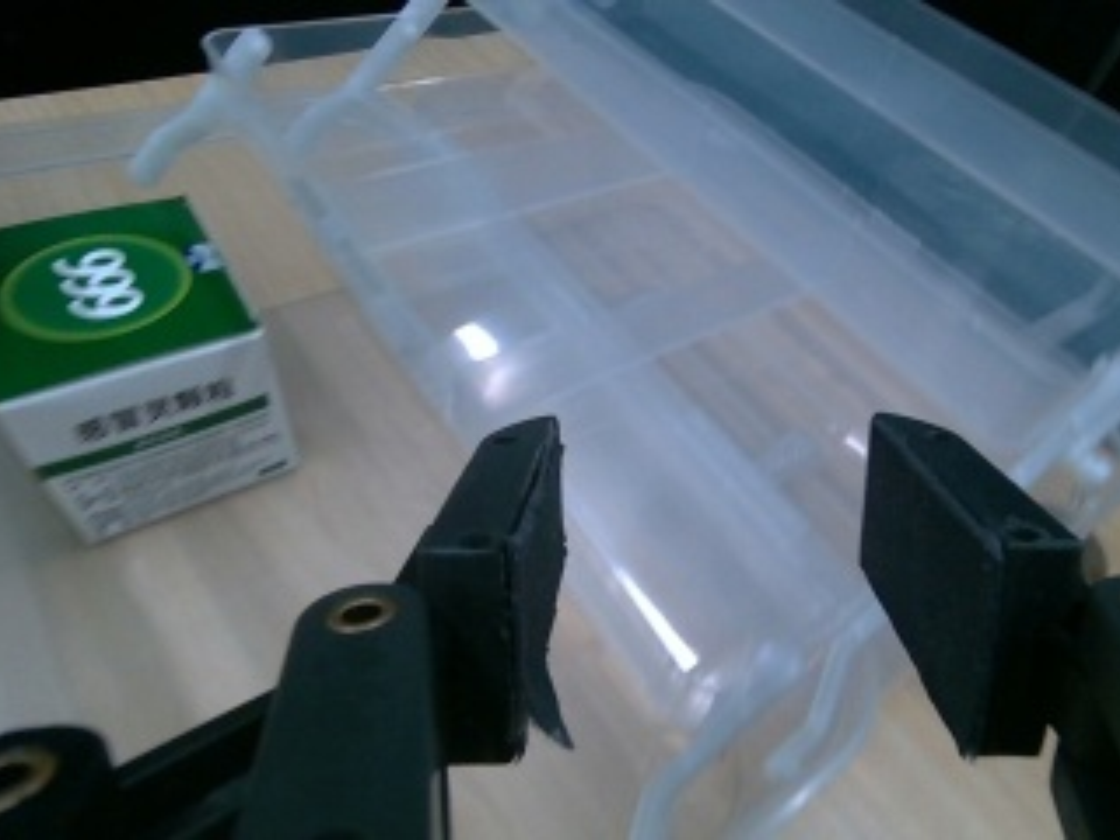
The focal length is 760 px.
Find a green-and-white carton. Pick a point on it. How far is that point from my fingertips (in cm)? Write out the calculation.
Where the fingertips would meet: pixel (713, 463), depth ≈ 11.2 cm
Green-and-white carton: pixel (117, 330), depth ≈ 24.5 cm
Forward = object depth - fingertip depth = 24.5 - 11.2 = 13.3 cm
Right of the fingertips ≈ -18.3 cm
Down from the fingertips ≈ -3.5 cm
Straight-line distance = √(forward² + right² + down²) = √(13.3² + (-18.3)² + (-3.5)²) = 22.9 cm
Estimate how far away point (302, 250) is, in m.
0.400
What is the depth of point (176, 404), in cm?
25.6
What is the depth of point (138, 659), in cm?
25.6
